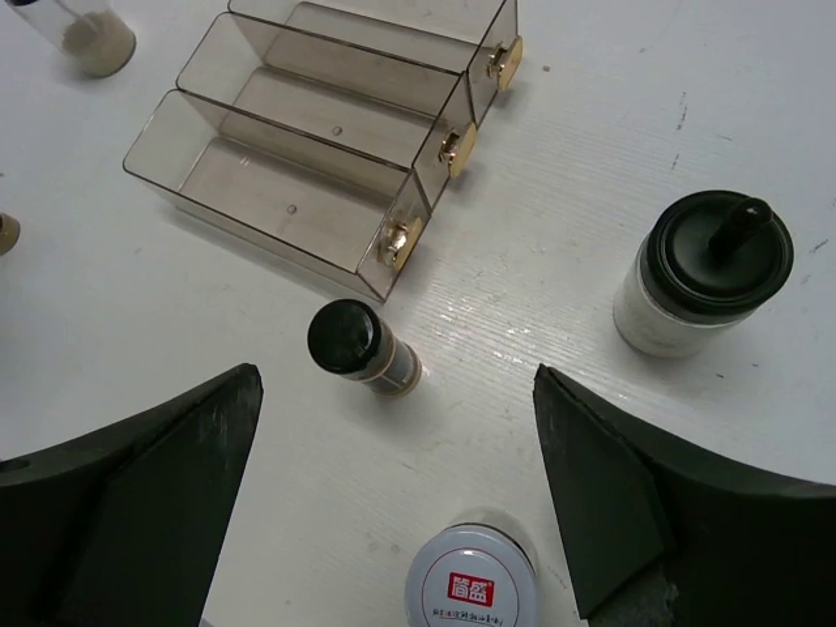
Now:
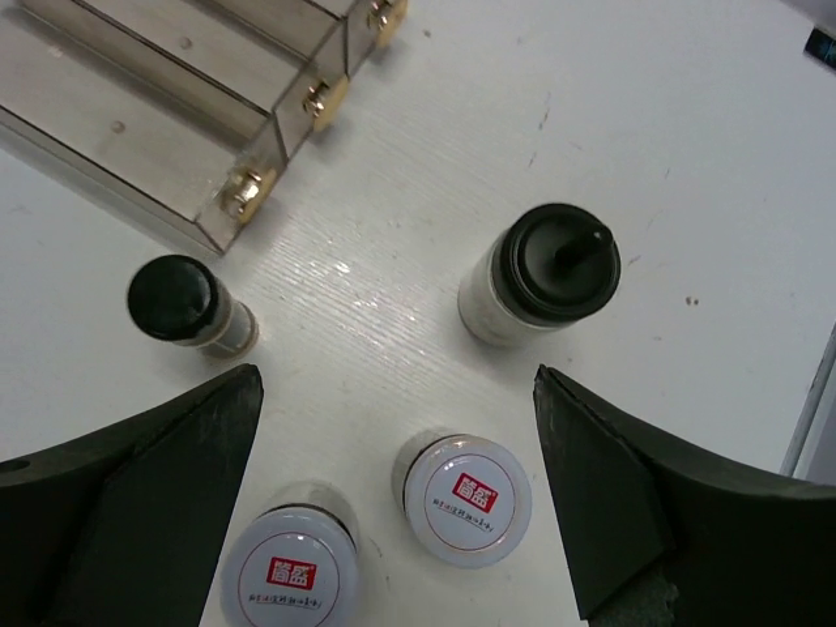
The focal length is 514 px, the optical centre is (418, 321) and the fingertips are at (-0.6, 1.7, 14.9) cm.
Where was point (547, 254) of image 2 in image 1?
[699, 245]
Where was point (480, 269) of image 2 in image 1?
[630, 278]
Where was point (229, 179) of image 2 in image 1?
[381, 232]
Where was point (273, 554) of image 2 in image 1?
[451, 569]
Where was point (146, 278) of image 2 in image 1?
[321, 321]
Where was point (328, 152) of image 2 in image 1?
[467, 196]
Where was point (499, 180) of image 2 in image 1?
[641, 189]
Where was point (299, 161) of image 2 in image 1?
[441, 208]
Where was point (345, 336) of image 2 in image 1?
[502, 364]
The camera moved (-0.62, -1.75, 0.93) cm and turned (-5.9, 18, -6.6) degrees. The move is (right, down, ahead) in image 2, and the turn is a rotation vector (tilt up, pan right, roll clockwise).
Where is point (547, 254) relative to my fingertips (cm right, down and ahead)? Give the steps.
In image 1: (699, 245)
Lens distortion: small
Corrected for the turn = (699, 245) rotated by (5.9, -18, 6.6) degrees = (527, 222)
Parallax in y = 222 − 254 = -32 px
Pixels from centre = 222 − 321 = -99 px
Depth = (focal length × move down − pixels from centre × move ahead) ÷ parallax = (514 × (-1.75) − (-99) × 0.93) ÷ (-32) = (-899.5 − (-92.07)) ÷ (-32) = -807.43 ÷ (-32) = 25.2 cm
Right of the camera = (x − centre x) × depth ÷ focal length = (547 − 418) × 25.2 ÷ 514 = 6.3 cm
Down from the camera = (y − centre y) × depth ÷ focal length = (254 − 321) × 25.2 ÷ 514 = -3.3 cm
Offset = (right, down, depth) − fingertips = (6.3, -3.3, 25.2) − (-0.6, 1.7, 14.9) = (6.9, -5.0, 10.3) cm
Is that point where the fingertips would close? no
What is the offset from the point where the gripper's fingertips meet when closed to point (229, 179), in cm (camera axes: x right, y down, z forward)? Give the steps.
In image 1: (381, 232)
Lens distortion: small
Corrected for the turn = (381, 232) rotated by (5.9, -18, 6.6) degrees = (221, 153)
Parallax in y = 153 − 179 = -26 px
Pixels from centre = 153 − 321 = -168 px
Depth = (focal length × move down − pixels from centre × move ahead) ÷ parallax = (514 × (-1.75) − (-168) × 0.93) ÷ (-26) = (-899.5 − (-156.24)) ÷ (-26) = -743.26 ÷ (-26) = 28.6 cm
Right of the camera = (x − centre x) × depth ÷ focal length = (229 − 418) × 28.6 ÷ 514 = -10.5 cm
Down from the camera = (y − centre y) × depth ÷ focal length = (179 − 321) × 28.6 ÷ 514 = -7.9 cm
Offset = (right, down, depth) − fingertips = (-10.5, -7.9, 28.6) − (-0.6, 1.7, 14.9) = (-9.9, -9.6, 13.7) cm
Is that point where the fingertips would close? no
